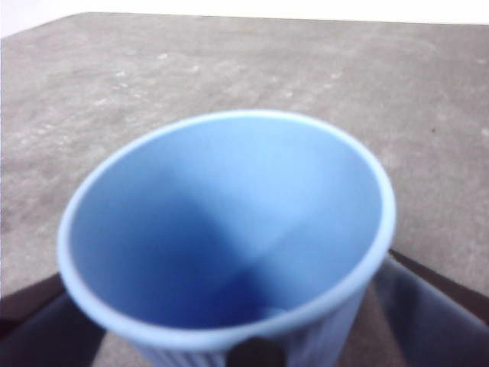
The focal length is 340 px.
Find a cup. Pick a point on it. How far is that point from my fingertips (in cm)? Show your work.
Where the fingertips would meet: pixel (250, 248), depth ≈ 13.4 cm
Cup: pixel (229, 229), depth ≈ 14.0 cm
Forward = object depth - fingertip depth = 14.0 - 13.4 = 0.6 cm
Right of the fingertips ≈ -0.8 cm
Down from the fingertips ≈ -0.7 cm
Total distance = sqrt(forward^2 + right^2 + down^2) = sqrt(0.6^2 + (-0.8)^2 + (-0.7)^2) = 1.2 cm
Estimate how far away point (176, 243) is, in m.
0.13
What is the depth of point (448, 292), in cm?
9.3
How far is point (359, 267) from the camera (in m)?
0.07
